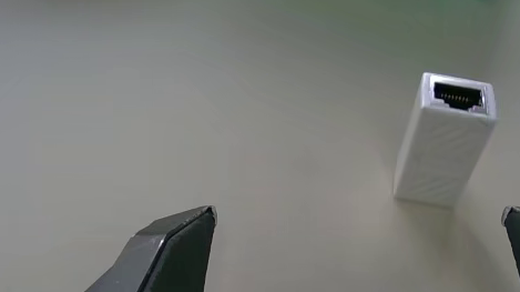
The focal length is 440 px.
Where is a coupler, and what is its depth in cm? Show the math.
Position in the image: (446, 140)
Edge pixels: (427, 204), (465, 79)
Apparent span = √((465 − 427)² + (204 − 79)²) = 131 px
Actual span ≈ 3.9 cm
Distance = focal length × actual span / apparent span = 440 × 3.9 / 131 = 13.1 cm
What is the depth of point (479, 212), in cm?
13.6
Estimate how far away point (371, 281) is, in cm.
11.8
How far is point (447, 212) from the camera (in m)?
0.136
